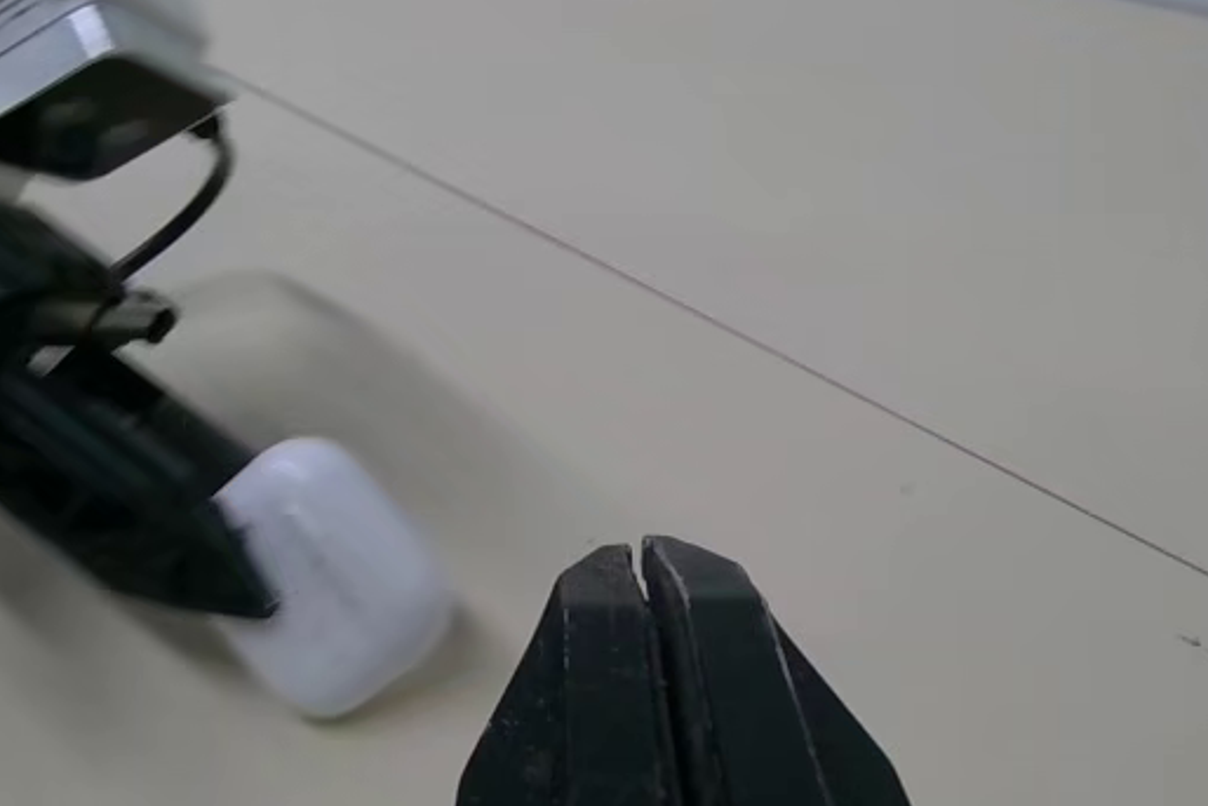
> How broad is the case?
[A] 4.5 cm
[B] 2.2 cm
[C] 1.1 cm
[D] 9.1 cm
[A]
